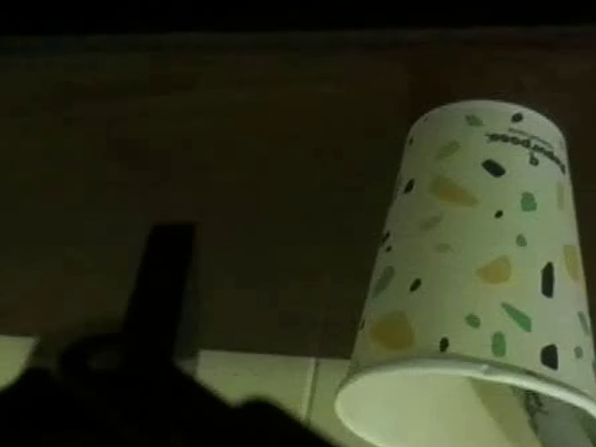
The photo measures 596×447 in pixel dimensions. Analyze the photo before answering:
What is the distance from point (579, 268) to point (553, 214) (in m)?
0.020

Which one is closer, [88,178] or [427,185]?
[427,185]

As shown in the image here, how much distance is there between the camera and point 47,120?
414 mm

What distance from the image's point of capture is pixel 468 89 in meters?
0.351

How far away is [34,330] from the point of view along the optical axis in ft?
2.040

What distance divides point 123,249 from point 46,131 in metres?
0.102

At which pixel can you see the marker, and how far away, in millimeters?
[563, 430], 328 millimeters

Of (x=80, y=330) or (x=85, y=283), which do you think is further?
(x=80, y=330)

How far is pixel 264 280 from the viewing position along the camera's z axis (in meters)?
0.514

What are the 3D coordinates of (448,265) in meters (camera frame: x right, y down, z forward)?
(0.048, 0.013, 0.316)

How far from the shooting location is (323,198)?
17.09 inches

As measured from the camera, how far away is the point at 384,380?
348 millimetres

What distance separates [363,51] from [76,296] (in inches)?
11.50

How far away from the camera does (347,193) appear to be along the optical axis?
0.426m

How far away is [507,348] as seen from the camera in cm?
29.9

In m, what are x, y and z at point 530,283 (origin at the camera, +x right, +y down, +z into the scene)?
(0.073, 0.018, 0.314)

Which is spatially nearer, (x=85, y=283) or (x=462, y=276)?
(x=462, y=276)

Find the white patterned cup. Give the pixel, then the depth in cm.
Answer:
[489,249], 31.9 cm

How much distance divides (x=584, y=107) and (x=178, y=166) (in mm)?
174
